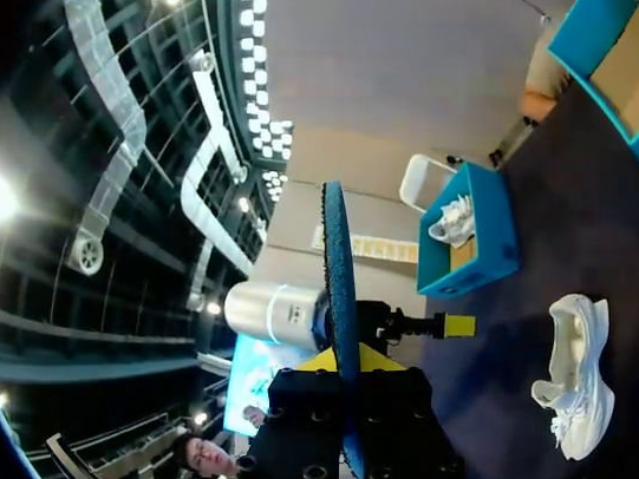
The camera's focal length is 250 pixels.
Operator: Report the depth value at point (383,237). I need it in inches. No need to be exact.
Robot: Its depth is about 98 in.
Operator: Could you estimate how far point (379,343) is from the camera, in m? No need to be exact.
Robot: It's about 0.30 m away.
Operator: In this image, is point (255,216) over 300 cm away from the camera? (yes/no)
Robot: yes
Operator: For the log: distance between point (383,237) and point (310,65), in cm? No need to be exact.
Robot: Estimated: 178 cm.
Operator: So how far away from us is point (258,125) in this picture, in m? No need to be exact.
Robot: It's roughly 6.54 m from the lens.
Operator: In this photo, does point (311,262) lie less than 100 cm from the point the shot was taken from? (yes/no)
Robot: no
